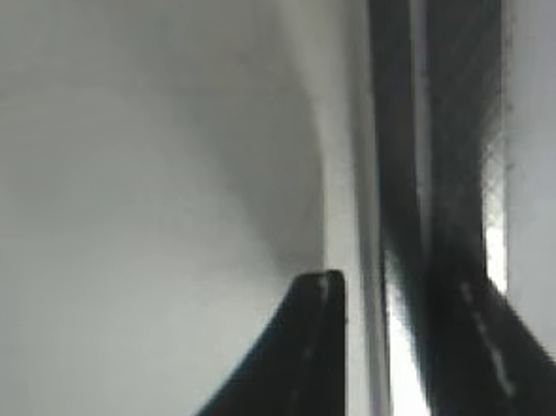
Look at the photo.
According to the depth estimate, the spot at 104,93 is 11.8 cm from the camera.
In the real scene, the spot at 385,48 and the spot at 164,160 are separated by 3.2 cm, point to point.
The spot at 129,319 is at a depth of 13.3 cm.
